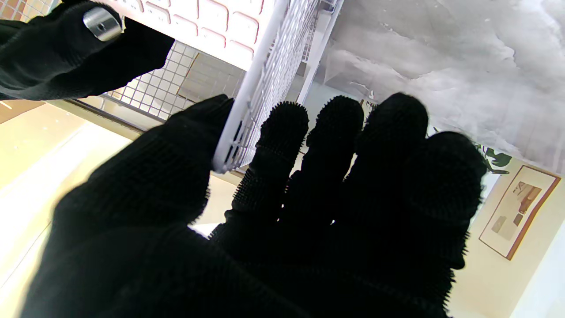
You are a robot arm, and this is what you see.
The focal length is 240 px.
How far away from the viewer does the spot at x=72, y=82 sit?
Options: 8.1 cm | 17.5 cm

17.5 cm

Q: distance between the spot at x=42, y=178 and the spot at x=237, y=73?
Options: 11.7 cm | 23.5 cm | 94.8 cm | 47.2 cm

47.2 cm

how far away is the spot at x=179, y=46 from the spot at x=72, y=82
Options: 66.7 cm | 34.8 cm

34.8 cm

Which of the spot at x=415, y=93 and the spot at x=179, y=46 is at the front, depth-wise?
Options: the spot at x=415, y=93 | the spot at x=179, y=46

the spot at x=415, y=93

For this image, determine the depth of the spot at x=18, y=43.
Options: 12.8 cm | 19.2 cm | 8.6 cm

12.8 cm

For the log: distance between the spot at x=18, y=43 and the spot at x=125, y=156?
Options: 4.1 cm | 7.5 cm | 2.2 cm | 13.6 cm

13.6 cm

